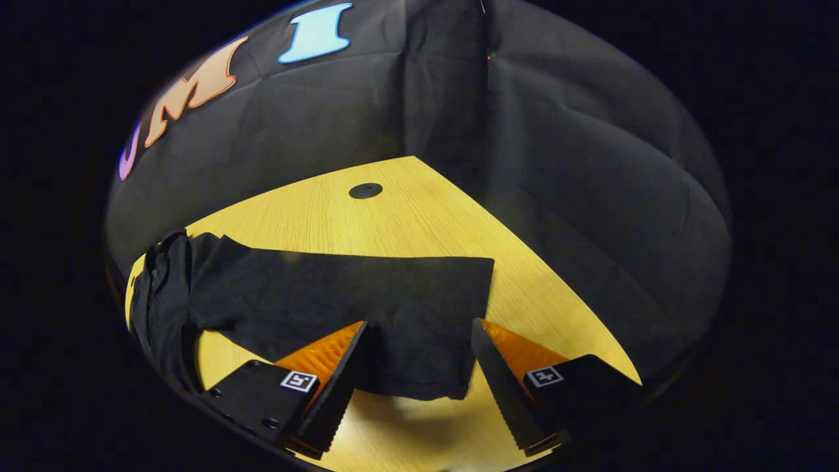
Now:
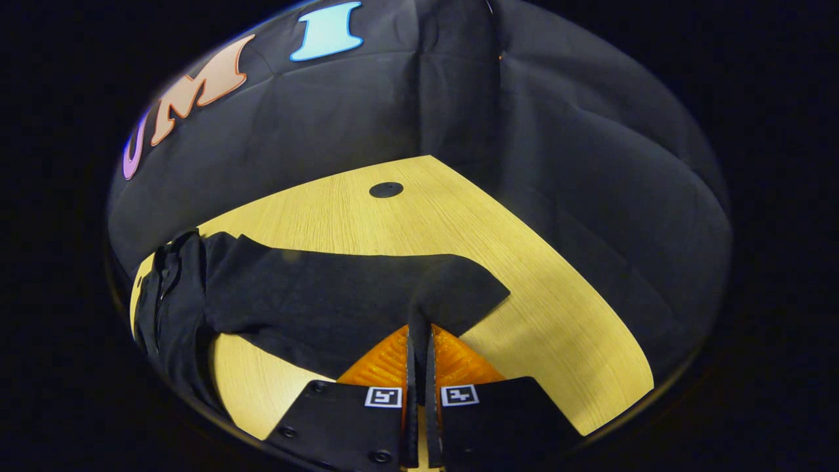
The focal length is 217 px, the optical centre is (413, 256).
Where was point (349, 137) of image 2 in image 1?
[333, 139]
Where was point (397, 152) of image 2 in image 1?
[380, 153]
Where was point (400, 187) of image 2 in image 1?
[379, 188]
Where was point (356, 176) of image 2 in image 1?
[338, 177]
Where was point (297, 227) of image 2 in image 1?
[278, 228]
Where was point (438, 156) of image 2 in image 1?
[421, 157]
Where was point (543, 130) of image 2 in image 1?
[529, 130]
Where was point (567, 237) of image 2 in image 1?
[552, 238]
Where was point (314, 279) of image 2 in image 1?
[290, 279]
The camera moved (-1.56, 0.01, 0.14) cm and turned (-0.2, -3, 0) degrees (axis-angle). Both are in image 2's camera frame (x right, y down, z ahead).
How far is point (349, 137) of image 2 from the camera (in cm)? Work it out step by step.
Same point in image 1: (333, 139)
Lens distortion: too large to triangulate
Depth by eye ≈ 38.9 cm
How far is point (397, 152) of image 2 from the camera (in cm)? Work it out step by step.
Same point in image 1: (380, 153)
Lens distortion: too large to triangulate
Depth by eye ≈ 44.9 cm
